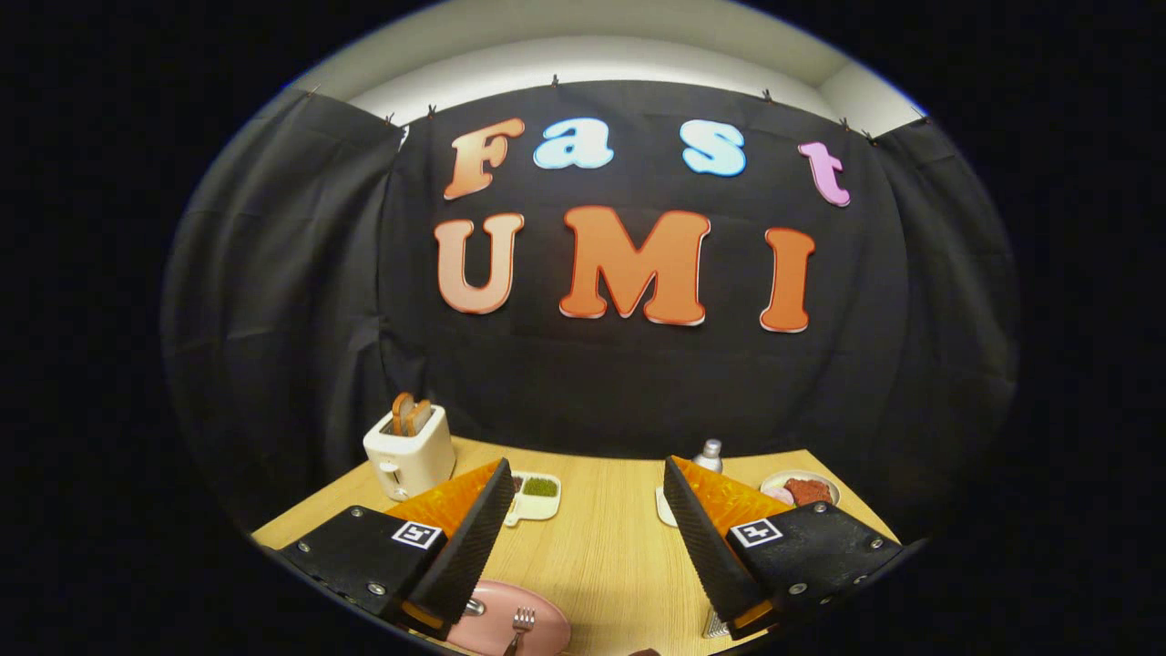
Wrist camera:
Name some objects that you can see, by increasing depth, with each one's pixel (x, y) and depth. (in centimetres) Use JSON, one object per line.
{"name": "white toaster", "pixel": [405, 466], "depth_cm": 40.2}
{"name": "silver bottle", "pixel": [710, 458], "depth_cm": 43.5}
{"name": "bowl of red food", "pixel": [796, 487], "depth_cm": 44.7}
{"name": "bread slice", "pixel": [414, 421], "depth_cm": 47.3}
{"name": "white divided dish", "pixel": [524, 507], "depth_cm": 47.6}
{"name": "bread slice", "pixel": [404, 404], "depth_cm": 49.1}
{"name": "blue letter", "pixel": [714, 147], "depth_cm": 59.8}
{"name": "orange letter", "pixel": [792, 249], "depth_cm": 61.8}
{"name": "blue letter", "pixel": [579, 142], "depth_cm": 66.0}
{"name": "orange letter", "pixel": [669, 254], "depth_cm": 68.4}
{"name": "orange letter", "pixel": [489, 144], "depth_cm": 69.9}
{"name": "orange letter", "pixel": [451, 236], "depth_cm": 77.8}

